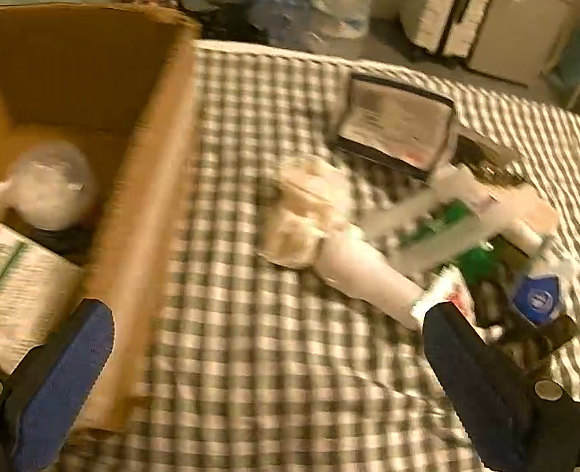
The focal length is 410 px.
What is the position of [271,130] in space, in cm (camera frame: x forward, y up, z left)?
(39.7, 10.4, 1.8)

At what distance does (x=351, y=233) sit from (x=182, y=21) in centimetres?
20.1

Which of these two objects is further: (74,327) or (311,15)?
(311,15)

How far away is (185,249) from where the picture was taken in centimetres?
31.9

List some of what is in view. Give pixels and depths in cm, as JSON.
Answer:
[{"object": "white-green medicine box", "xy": [7, 294], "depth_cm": 18.7}, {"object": "crumpled tissue", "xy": [305, 210], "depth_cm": 32.1}, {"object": "white tube", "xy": [365, 273], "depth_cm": 30.2}, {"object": "dark case", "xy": [393, 125], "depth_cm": 36.8}, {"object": "checked blanket", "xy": [284, 403], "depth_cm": 26.5}, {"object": "open cardboard box", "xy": [151, 161], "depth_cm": 20.1}]

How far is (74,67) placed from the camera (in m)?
0.290

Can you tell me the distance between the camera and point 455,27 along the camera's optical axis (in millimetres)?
1447

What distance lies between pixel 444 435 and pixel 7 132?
48.3cm

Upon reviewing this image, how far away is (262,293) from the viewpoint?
0.310 metres

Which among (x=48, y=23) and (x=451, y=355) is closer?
(x=451, y=355)

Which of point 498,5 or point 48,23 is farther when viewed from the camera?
point 498,5

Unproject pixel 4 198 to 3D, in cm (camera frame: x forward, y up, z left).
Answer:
(29.0, 2.6, 24.4)

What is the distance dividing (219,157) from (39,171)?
0.556ft

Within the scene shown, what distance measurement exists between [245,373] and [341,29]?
144.0cm

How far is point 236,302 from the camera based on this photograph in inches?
11.98

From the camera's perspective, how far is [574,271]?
30.2cm

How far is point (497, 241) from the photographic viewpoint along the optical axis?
12.88 inches

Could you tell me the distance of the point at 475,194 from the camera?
13.39 inches
